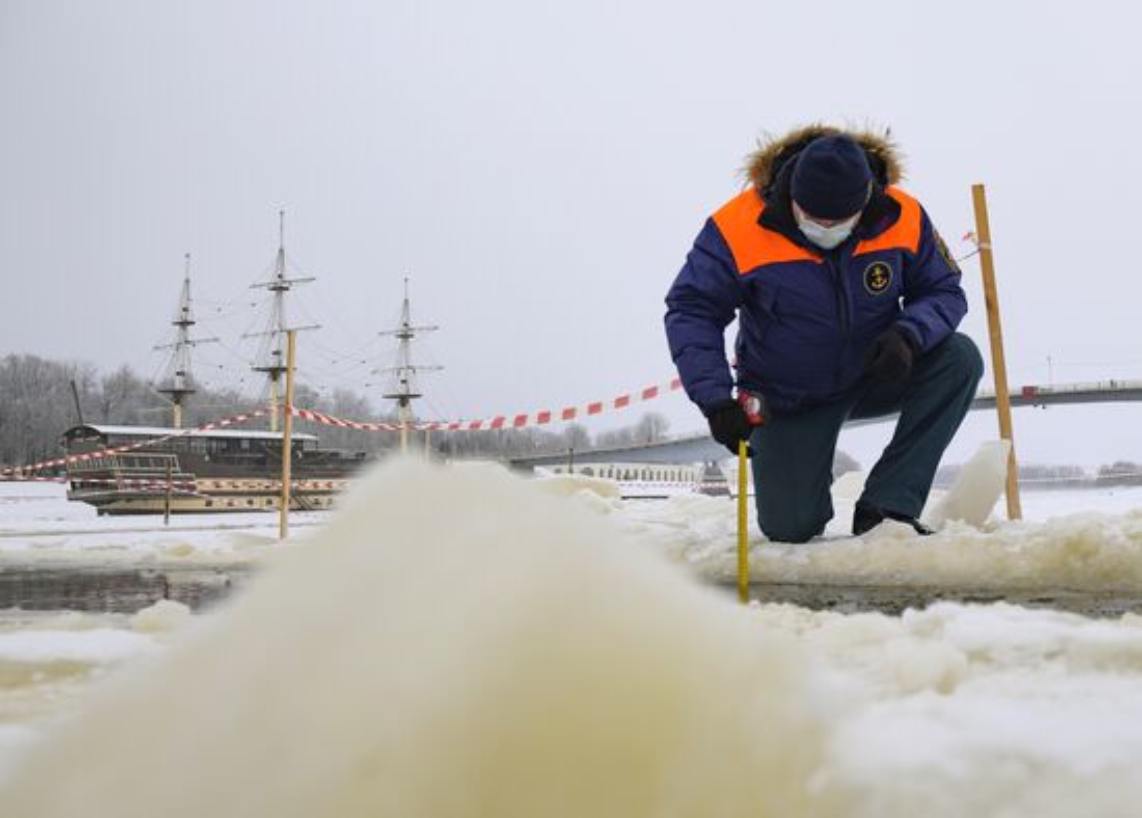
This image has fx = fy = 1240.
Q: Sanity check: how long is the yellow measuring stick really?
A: Approx. 45 cm
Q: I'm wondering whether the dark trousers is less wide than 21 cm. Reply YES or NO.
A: NO
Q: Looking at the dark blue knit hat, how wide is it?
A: Approx. 22 cm
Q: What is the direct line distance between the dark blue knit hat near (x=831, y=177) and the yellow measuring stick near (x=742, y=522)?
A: Approx. 100 cm
